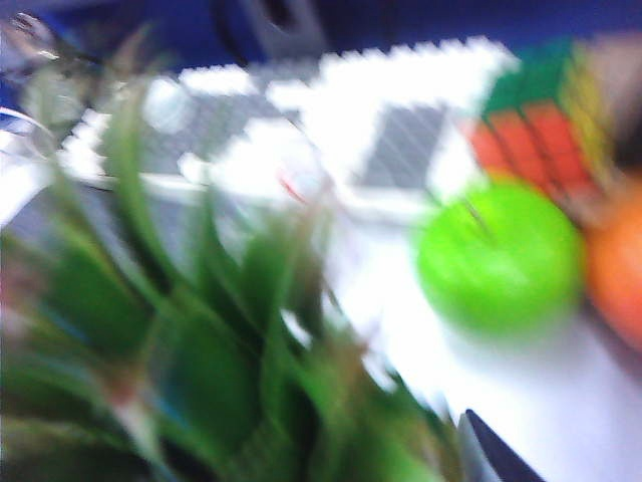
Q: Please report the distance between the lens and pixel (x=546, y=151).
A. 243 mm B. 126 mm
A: A
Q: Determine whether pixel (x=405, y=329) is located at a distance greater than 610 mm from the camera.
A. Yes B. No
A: B
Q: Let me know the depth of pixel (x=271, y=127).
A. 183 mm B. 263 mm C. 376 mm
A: C
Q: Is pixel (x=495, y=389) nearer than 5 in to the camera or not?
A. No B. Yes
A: A
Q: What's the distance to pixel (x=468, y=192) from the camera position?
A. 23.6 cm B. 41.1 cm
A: A
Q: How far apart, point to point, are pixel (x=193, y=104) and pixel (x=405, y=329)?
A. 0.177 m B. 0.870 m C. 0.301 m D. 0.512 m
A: C
